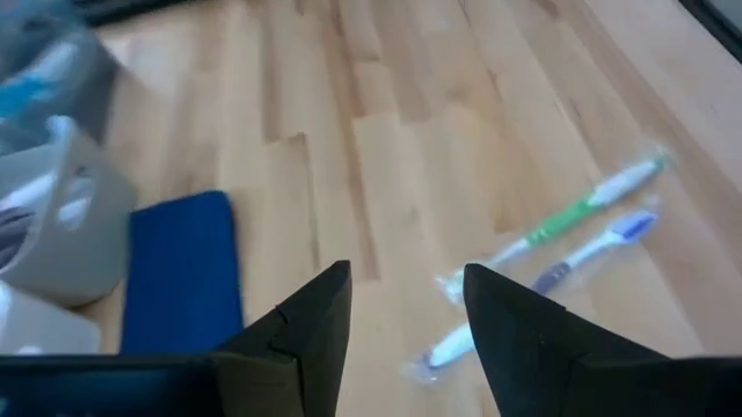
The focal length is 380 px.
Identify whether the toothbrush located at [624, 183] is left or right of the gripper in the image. right
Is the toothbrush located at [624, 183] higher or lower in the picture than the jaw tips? higher
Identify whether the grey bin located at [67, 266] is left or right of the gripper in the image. left
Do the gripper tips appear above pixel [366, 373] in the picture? yes
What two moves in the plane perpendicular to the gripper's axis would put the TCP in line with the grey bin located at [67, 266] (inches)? left: 9.0 in, then down: 2.8 in
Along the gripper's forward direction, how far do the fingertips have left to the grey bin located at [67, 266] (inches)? approximately 5.4 in
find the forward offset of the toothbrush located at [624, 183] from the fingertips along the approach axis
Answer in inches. approximately 6.4 in
